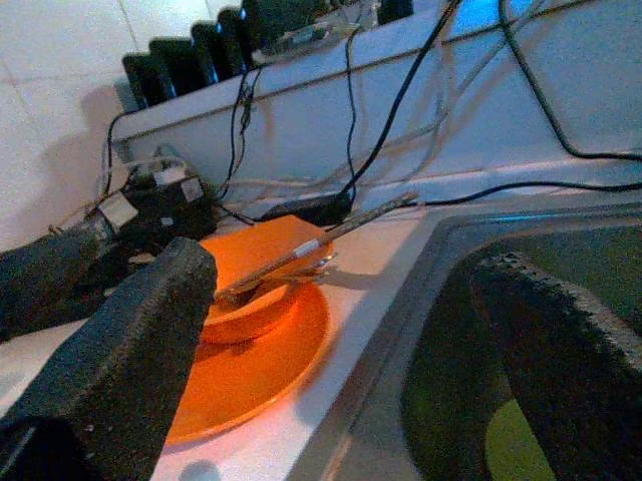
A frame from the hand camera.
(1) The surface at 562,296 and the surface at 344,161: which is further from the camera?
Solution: The surface at 344,161
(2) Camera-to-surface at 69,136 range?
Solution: 0.749m
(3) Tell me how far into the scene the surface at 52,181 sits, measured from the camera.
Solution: 0.721m
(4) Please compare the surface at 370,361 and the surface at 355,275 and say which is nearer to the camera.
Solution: The surface at 370,361
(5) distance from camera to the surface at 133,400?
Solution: 0.063m
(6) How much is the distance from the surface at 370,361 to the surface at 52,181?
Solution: 0.702m
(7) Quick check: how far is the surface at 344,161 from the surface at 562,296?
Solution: 0.523m
